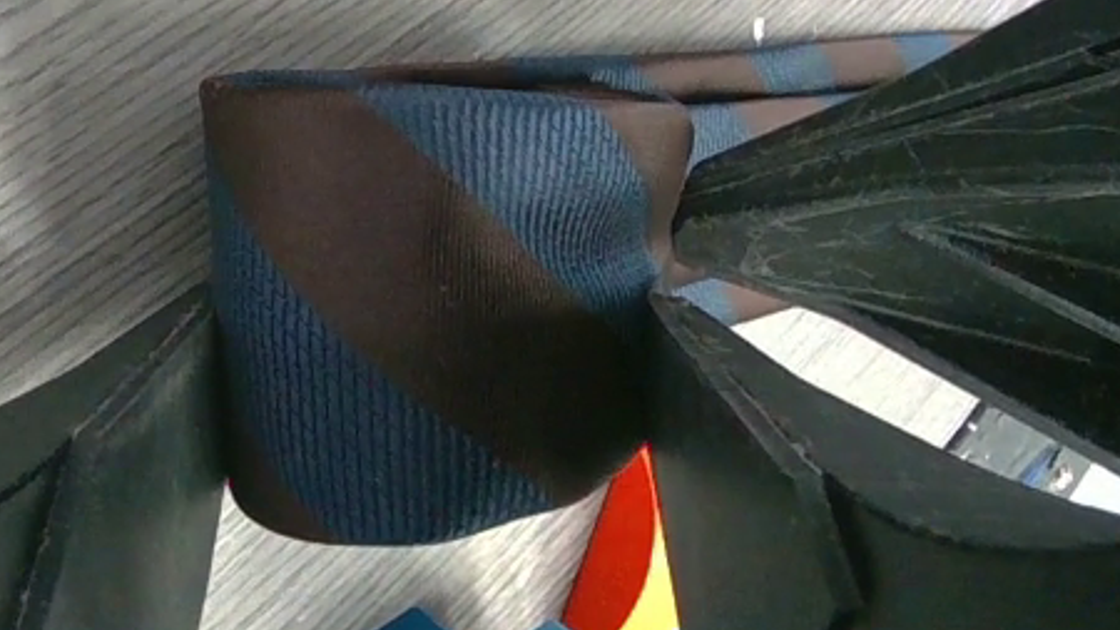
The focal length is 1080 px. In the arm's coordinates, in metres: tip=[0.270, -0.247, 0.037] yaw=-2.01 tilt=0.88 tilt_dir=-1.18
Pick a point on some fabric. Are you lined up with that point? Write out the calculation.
Fabric: at (441, 195)
Where the gripper would land if it went straight down: (430, 304)
Error right in the picture ≈ -0.016 m
Error up in the picture ≈ 0.023 m
Picture right, in the arm's axes = (cos(yaw), sin(yaw)) = (cos(-2.01), sin(-2.01)) = (-0.425, -0.905)
Picture up, in the arm's axes = (-sin(yaw), cos(yaw)) = (0.905, -0.425)
Move = error right × picture right + error up × picture up = -0.016 × (-0.425, -0.905) + 0.023 × (0.905, -0.425) = (0.028, 0.005) m
Goal = tip + move = (0.270, -0.247) + (0.028, 0.005) = (0.298, -0.242) m
Distance to move = √(0.028² + 0.005²) = 0.028 m
Lined up (within 0.02 m)? 0.028 ≥ 0.02, so no
